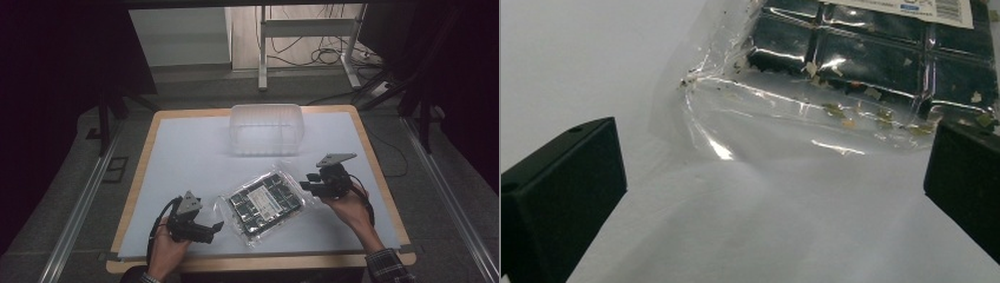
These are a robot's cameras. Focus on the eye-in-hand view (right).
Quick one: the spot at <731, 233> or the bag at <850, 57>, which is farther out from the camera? the bag at <850, 57>
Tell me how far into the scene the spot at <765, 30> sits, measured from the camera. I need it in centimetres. 16.1 centimetres
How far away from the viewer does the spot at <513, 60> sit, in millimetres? 168 millimetres
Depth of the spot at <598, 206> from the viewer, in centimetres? 7.9 centimetres
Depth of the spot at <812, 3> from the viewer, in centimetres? 17.0 centimetres
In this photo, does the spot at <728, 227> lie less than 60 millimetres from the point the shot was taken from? no
